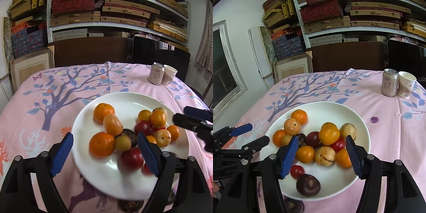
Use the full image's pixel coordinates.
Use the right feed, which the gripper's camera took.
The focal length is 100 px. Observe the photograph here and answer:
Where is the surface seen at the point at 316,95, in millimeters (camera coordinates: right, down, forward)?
(-14, -43, 409)

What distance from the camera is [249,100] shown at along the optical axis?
1136mm

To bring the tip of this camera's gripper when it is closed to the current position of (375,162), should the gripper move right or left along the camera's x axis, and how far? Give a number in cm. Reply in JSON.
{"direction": "right", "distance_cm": 3.9}

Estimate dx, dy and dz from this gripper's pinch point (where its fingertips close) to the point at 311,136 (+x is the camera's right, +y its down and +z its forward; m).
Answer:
(-0.021, 0.019, 0.076)

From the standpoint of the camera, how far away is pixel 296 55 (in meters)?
1.18

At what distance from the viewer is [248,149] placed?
10.3cm

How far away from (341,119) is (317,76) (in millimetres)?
360

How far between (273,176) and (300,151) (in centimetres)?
13.6

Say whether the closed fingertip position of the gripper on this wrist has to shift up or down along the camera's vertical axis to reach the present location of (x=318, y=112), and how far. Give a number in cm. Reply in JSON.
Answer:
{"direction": "up", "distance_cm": 2.6}

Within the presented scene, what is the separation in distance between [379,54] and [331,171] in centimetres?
110.9

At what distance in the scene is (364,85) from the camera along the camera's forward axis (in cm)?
39.2

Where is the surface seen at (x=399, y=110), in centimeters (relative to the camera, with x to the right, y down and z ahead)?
(24.6, 0.8, 24.1)

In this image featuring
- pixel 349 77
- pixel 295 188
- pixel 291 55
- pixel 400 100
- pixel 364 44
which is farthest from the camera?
pixel 291 55

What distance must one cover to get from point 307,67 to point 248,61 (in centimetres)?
84.8

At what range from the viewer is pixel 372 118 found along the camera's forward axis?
0.25m

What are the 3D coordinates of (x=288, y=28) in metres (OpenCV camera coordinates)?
(-0.490, -1.224, 1.167)

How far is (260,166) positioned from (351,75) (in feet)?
1.68

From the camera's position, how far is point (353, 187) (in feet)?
0.44

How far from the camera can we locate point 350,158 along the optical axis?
0.09 metres

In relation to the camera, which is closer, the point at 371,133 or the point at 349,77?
the point at 371,133

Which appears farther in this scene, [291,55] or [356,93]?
[291,55]

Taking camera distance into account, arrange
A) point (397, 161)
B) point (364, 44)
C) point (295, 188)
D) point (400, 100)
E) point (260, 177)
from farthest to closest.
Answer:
point (364, 44)
point (400, 100)
point (260, 177)
point (295, 188)
point (397, 161)

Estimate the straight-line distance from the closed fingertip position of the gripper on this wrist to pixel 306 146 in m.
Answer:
0.07

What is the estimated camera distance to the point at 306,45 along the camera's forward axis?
1092 mm

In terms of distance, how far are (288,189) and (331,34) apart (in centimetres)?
132.2

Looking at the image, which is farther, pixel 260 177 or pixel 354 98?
pixel 354 98

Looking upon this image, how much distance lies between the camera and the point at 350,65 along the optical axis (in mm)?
1018
